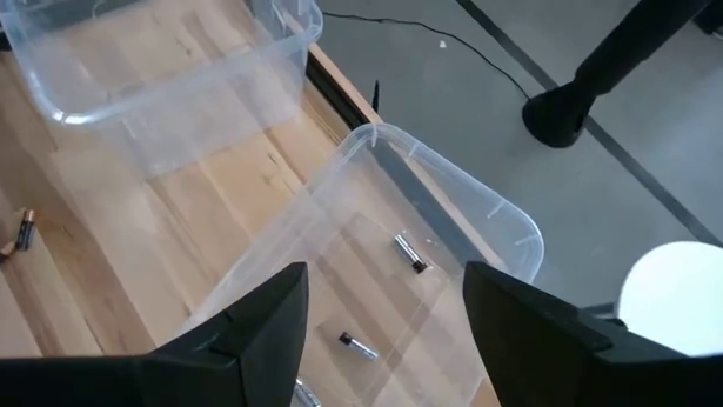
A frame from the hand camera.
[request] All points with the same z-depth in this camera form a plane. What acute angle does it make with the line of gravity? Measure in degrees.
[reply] ~65 degrees
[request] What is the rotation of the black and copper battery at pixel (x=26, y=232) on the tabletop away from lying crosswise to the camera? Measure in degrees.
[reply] ~84 degrees
